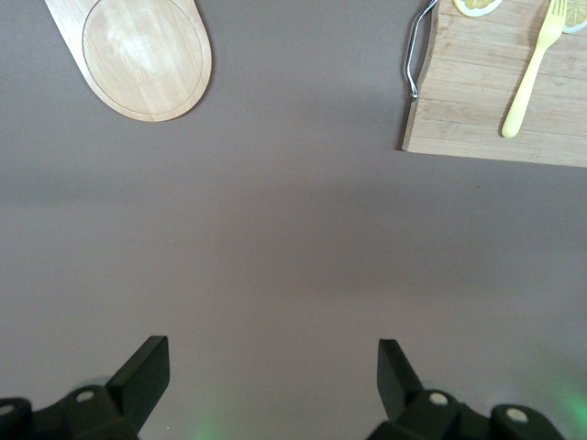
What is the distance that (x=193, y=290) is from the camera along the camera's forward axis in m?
0.496

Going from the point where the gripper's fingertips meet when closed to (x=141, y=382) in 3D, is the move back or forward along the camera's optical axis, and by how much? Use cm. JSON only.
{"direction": "back", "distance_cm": 3.8}

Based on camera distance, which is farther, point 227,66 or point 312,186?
point 312,186

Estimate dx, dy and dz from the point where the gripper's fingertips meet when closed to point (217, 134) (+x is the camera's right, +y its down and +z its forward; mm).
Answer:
(-82, -168, 255)

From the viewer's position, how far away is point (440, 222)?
51.0 cm

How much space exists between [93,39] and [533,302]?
2.389 ft

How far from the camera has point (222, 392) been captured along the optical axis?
1.893 feet

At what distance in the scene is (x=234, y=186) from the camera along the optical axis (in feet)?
1.464

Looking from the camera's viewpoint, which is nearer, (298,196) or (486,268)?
(298,196)

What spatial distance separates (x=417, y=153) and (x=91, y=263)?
1.473 feet

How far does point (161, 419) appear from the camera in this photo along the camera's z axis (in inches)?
22.91

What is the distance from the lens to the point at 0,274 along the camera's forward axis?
0.447 metres

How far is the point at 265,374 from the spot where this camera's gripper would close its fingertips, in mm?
450

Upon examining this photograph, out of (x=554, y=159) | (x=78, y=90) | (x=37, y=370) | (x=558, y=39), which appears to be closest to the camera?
(x=78, y=90)

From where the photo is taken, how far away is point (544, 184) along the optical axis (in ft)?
1.675

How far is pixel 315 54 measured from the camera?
401 millimetres

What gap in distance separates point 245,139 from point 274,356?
0.340 meters

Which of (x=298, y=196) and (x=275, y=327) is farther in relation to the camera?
(x=275, y=327)

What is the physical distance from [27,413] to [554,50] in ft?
1.852

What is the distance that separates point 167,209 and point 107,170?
81 millimetres

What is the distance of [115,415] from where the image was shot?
0.100 m

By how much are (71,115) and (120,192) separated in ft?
0.317

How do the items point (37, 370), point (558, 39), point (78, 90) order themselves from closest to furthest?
point (78, 90) < point (558, 39) < point (37, 370)

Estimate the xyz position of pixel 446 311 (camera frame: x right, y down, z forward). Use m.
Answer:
(0.244, 0.142, 0.577)

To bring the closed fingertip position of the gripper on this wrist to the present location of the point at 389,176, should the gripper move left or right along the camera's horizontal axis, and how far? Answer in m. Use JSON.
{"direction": "right", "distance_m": 0.134}

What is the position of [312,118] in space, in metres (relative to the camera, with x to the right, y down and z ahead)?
(0.019, -0.127, 0.428)

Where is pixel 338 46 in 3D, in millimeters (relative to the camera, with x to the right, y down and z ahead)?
(48, -202, 401)
